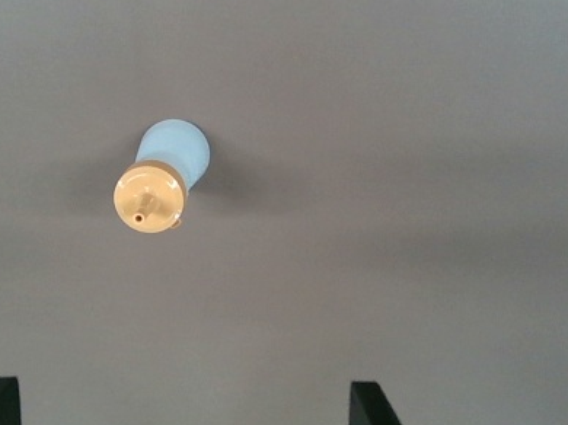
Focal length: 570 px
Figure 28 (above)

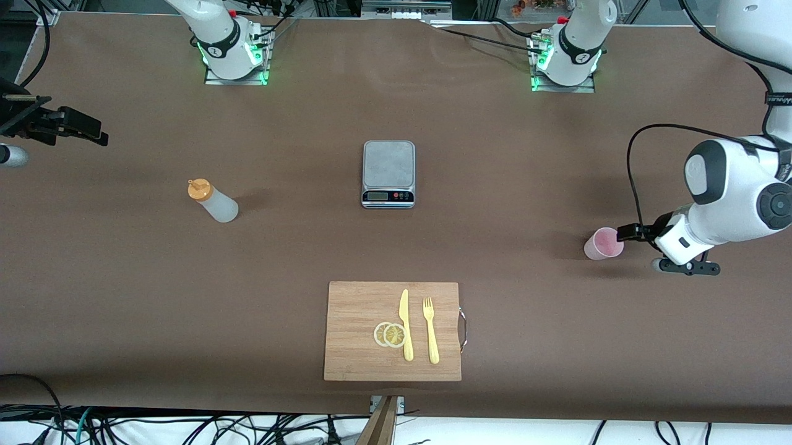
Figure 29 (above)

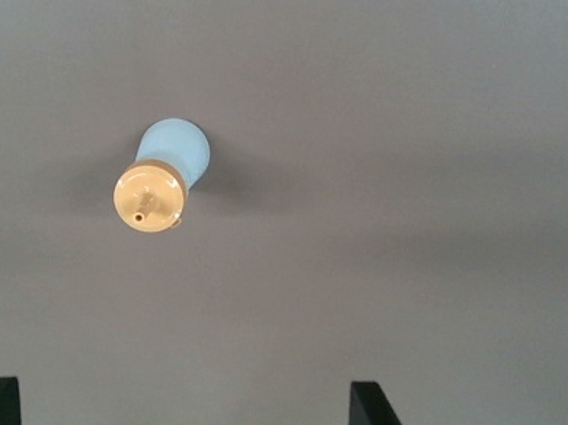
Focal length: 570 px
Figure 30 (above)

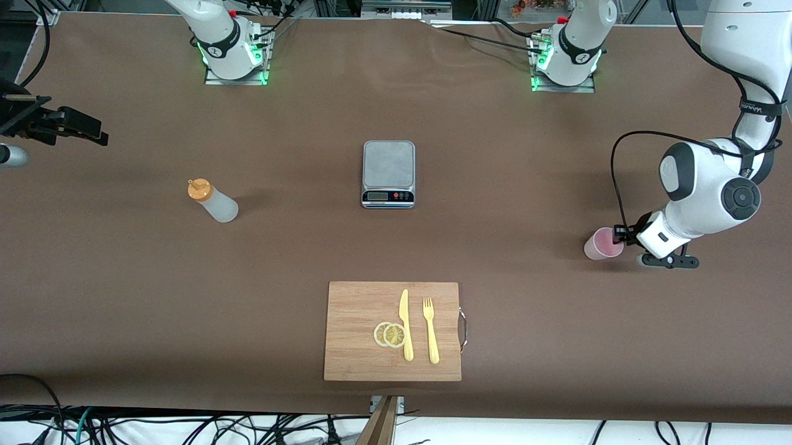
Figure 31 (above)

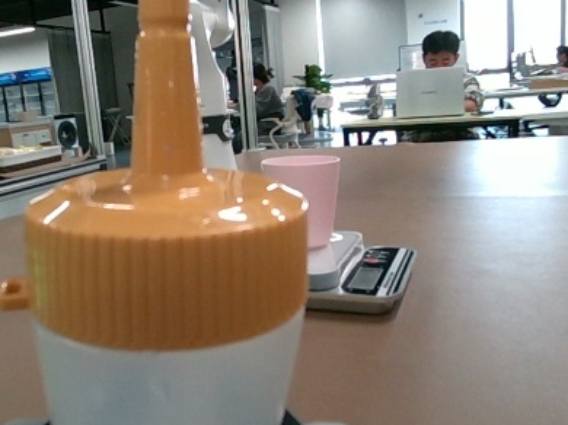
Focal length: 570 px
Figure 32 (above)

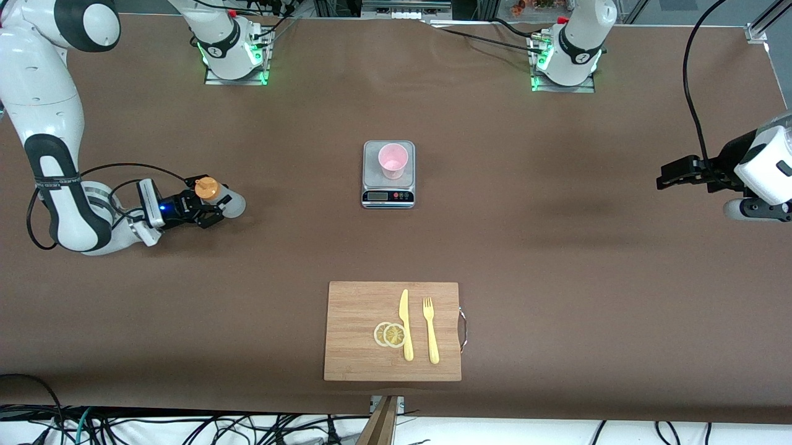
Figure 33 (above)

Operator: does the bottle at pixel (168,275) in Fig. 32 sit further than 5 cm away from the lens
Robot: Yep.
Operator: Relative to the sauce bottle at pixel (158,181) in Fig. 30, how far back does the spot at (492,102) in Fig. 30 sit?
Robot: Approx. 15.7 cm.
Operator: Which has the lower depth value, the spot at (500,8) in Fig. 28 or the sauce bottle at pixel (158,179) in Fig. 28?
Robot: The sauce bottle at pixel (158,179) in Fig. 28.
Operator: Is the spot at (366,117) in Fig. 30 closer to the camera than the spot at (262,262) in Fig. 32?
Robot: Nope.
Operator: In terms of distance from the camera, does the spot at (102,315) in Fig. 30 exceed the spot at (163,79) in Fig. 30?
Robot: Yep.
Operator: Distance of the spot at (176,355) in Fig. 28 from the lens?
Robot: Approx. 64.0 cm.
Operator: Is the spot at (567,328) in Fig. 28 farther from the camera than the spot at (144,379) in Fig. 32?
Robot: Yep.
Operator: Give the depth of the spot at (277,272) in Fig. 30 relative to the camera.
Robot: Approx. 61.2 cm.
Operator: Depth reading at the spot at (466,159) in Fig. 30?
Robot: Approx. 58.1 cm.
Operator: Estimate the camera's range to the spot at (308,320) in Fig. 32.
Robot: Approx. 47.4 cm.
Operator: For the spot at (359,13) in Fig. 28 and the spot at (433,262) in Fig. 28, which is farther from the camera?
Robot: The spot at (433,262) in Fig. 28.
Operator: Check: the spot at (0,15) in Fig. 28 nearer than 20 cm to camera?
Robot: Nope.
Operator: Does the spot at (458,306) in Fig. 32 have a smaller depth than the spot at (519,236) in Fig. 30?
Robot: Yep.
